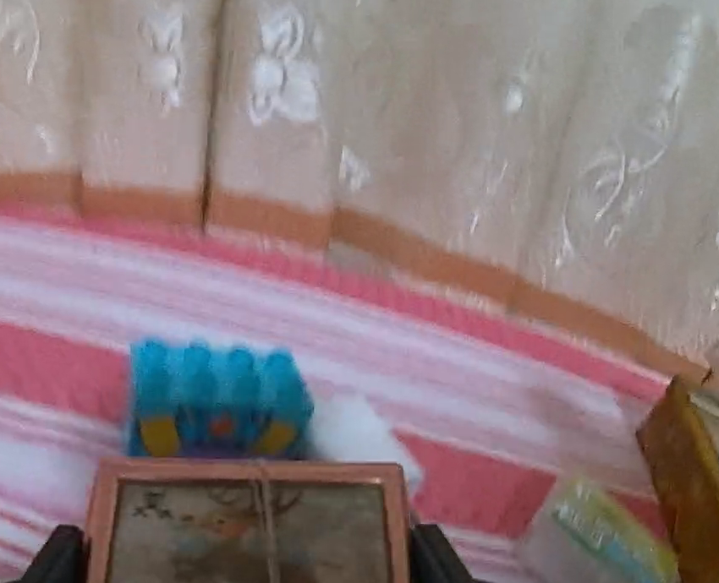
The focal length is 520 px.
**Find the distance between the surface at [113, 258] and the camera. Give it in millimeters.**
305 mm

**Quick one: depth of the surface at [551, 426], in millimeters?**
295 mm

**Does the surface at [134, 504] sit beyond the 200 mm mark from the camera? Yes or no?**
no

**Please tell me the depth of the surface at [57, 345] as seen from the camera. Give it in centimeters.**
21.5 cm

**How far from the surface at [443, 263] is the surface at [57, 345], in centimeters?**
28.0 cm

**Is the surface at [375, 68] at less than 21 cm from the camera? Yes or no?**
no

